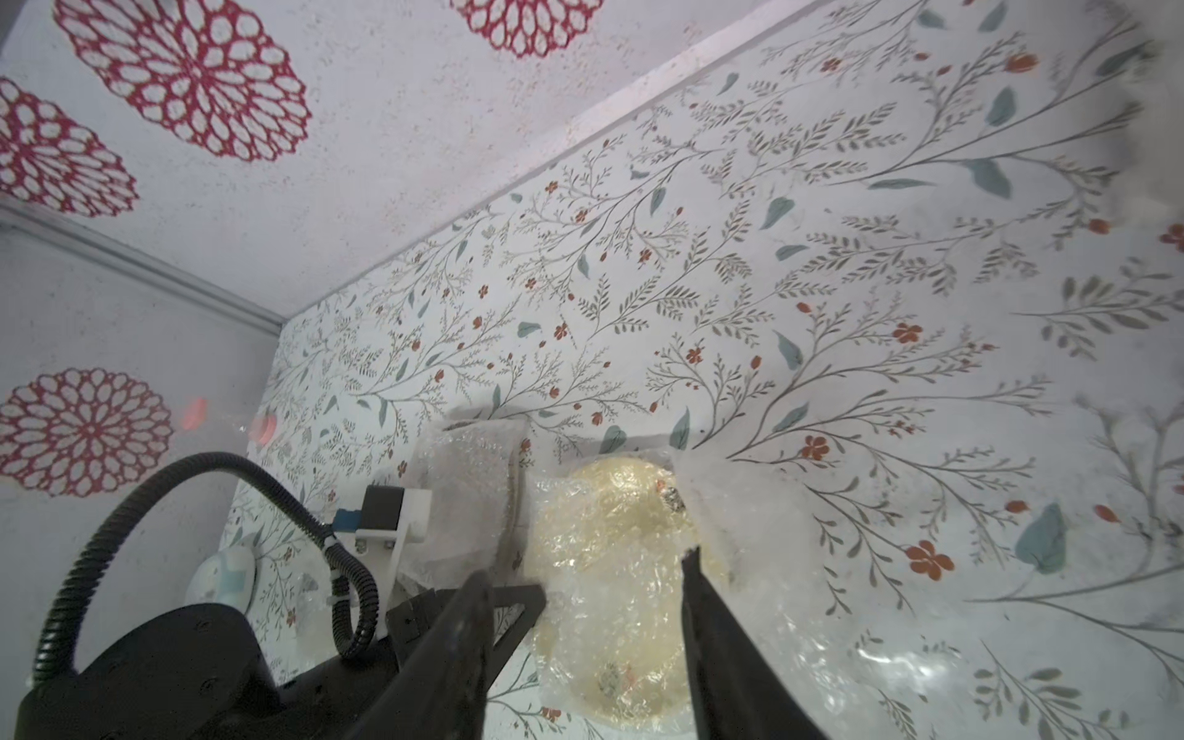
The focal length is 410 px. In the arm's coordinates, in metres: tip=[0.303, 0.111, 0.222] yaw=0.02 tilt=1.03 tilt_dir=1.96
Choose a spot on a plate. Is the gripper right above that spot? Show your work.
Plate: at (607, 531)
Where the gripper would land: (765, 592)
Error right in the image ≈ -0.098 m
Error up in the image ≈ 0.036 m
Image right, in the arm's axes = (cos(yaw), sin(yaw)) = (cos(0.02), sin(0.02)) = (1.000, 0.020)
Image up, in the arm's axes = (-sin(yaw), cos(yaw)) = (-0.020, 1.000)
Move = error right * image right + error up * image up = -0.098 * (1.000, 0.020) + 0.036 * (-0.020, 1.000) = (-0.099, 0.034) m
Goal = tip + move = (0.303, 0.111) + (-0.099, 0.034) = (0.204, 0.145) m
Distance to move = sqrt((-0.099)^2 + 0.034^2) = 0.105 m
Lined up (within 0.02 m)? 0.105 >= 0.02, so no
